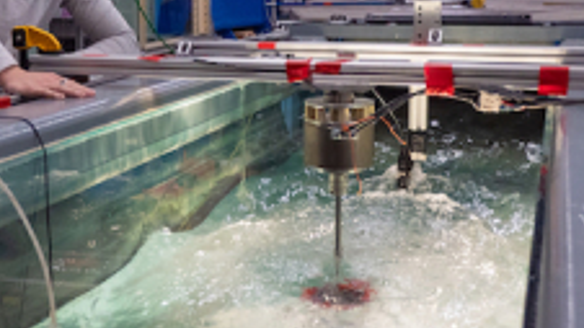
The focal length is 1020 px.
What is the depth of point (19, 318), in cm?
160.4
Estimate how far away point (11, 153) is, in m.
1.58
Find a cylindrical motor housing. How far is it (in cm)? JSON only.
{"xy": [337, 145], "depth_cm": 171.2}
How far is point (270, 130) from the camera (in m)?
2.53
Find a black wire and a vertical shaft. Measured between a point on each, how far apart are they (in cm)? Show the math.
Black wire: at (42, 192), depth ~ 166.0 cm
Vertical shaft: at (337, 220), depth ~ 182.0 cm
Difference across the image ~ 49.8 cm
Depth difference = 182.0 - 166.0 = 16.0 cm
Total distance = sqrt(difference across the image**2 + depth difference**2) = sqrt(49.8**2 + 16.0**2) = 52.3 cm
